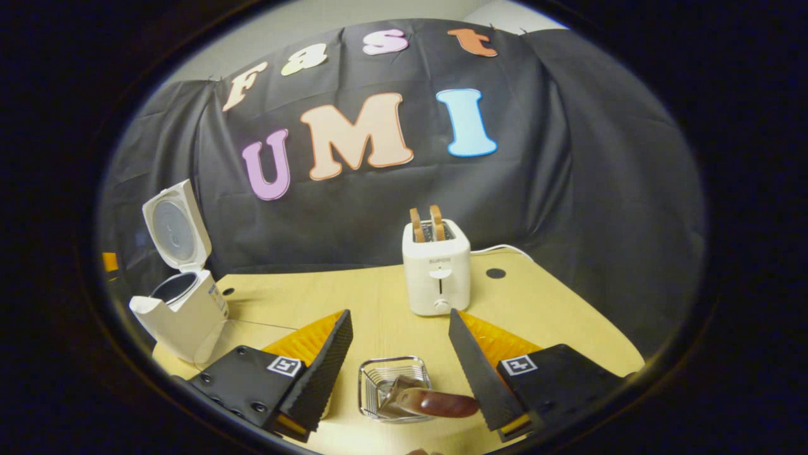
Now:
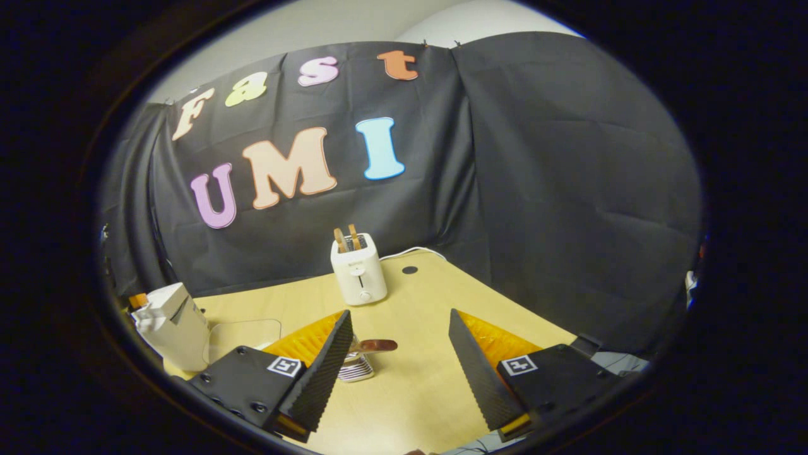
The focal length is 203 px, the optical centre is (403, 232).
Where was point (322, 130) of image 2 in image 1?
[396, 96]
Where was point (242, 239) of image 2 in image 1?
[295, 214]
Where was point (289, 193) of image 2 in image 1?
[354, 164]
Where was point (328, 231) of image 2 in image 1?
[402, 212]
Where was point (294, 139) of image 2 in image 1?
[363, 104]
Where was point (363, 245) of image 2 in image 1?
[449, 235]
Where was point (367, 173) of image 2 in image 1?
[451, 148]
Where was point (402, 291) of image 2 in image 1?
[486, 301]
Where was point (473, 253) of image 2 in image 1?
[560, 259]
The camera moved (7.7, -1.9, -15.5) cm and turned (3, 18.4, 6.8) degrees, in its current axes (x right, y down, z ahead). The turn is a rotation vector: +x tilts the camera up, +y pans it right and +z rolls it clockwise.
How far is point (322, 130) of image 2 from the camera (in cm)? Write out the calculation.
In image 1: (396, 96)
Lens distortion: too large to triangulate
Depth ~ 74.1 cm
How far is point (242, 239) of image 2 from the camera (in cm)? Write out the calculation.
In image 1: (295, 214)
Lens distortion: too large to triangulate
Depth ~ 71.2 cm
